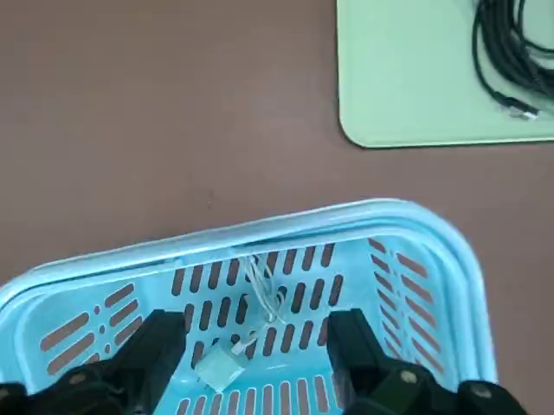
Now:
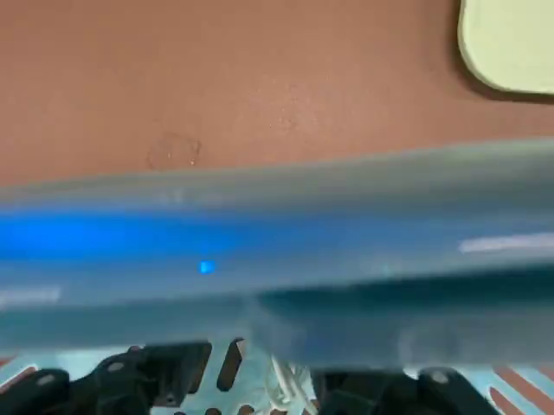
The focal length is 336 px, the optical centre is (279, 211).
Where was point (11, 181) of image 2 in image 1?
[116, 222]
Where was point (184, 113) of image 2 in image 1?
[202, 177]
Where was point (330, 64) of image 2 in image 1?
[275, 142]
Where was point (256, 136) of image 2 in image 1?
[241, 184]
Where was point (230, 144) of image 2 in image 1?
[228, 190]
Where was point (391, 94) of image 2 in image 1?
[310, 154]
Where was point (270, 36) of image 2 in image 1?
[242, 132]
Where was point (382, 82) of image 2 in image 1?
[304, 148]
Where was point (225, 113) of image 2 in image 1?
[223, 174]
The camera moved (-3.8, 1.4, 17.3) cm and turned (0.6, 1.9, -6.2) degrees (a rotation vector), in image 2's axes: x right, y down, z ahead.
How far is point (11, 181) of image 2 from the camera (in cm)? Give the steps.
Match in image 1: (116, 222)
Lens distortion: small
With the camera's turn undone = (116, 222) rotated by (-0.6, -1.9, 6.2) degrees = (102, 207)
Shift in x = 102 - 11 = 91 px
Pixels from centre = 102 - 279 = -177 px
Depth = (focal length * move right - pixels from centre * move ahead) / shift = (336 * (-3.8) - (-177) * 17.3) / 91 = (-1276.8 - (-3062.1)) / 91 = 1785.3 / 91 = 19.6 cm
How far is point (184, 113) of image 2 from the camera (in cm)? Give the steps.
Match in image 1: (202, 177)
Lens distortion: small
With the camera's turn undone = (202, 177) rotated by (-0.6, -1.9, 6.2) degrees = (194, 172)
Shift in y = 172 - 113 = 59 px
Pixels from centre = 172 - 211 = -39 px
Depth = (focal length * move down - pixels from centre * move ahead) / shift = (336 * 1.4 - (-39) * 17.3) / 59 = (470.4 - (-674.7)) / 59 = 1145.1 / 59 = 19.4 cm
